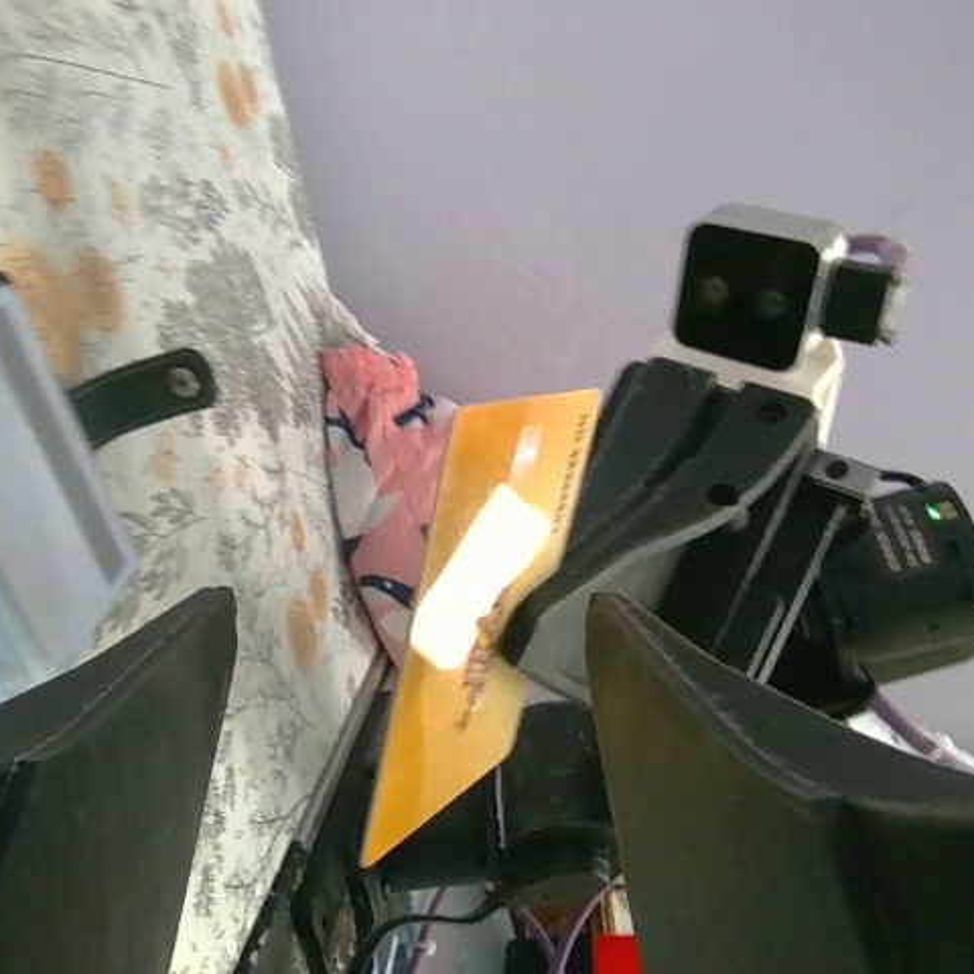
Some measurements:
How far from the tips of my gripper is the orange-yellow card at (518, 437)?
3.4 cm
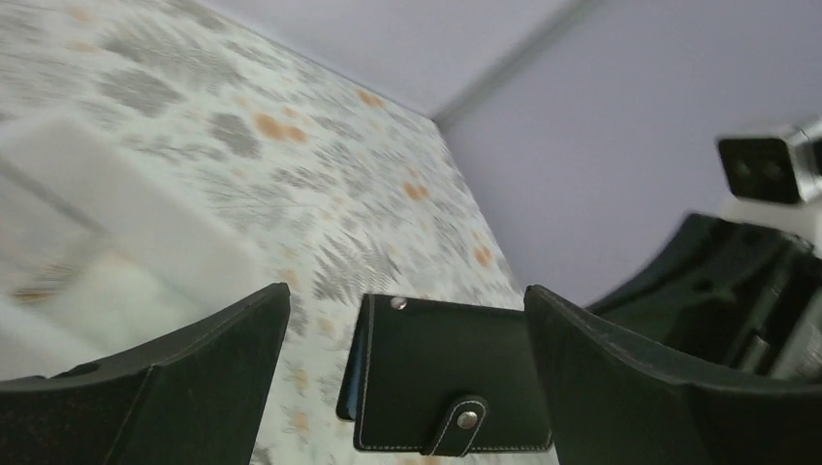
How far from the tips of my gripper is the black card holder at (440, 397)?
7.6 cm
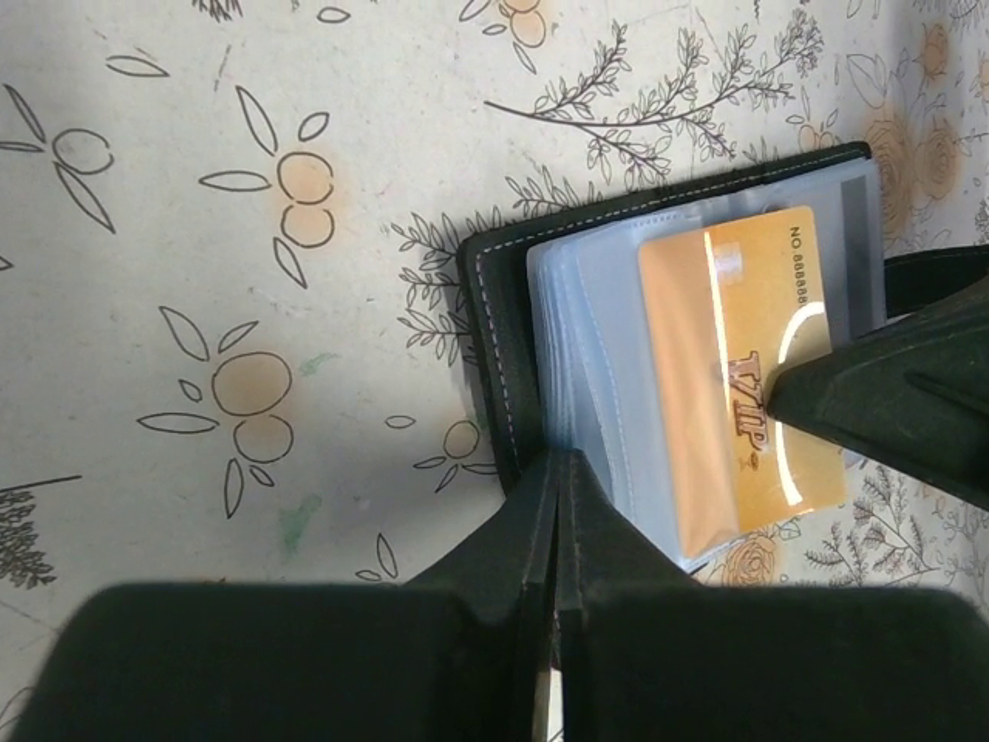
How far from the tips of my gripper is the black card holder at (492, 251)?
4.9 cm
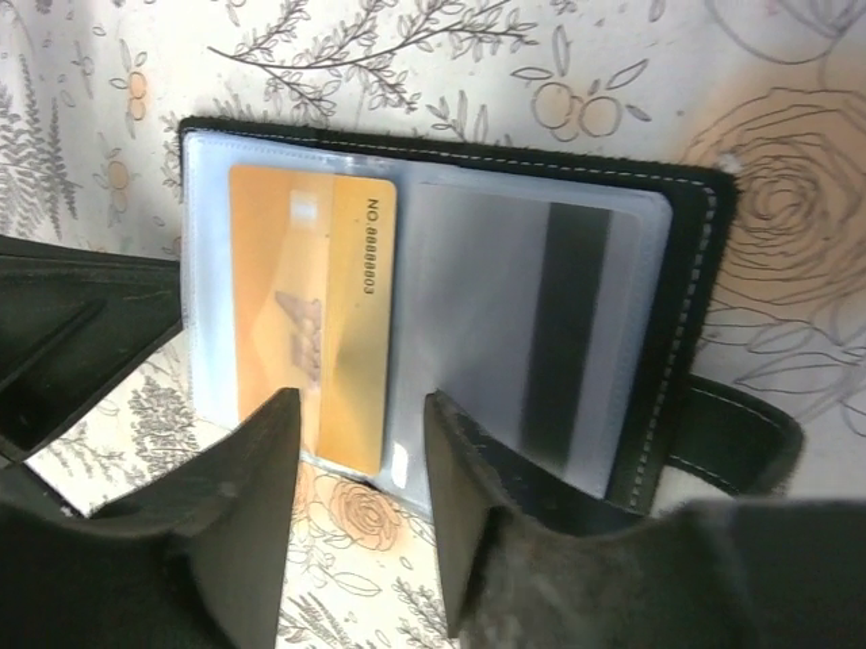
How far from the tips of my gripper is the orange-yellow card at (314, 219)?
5.0 cm
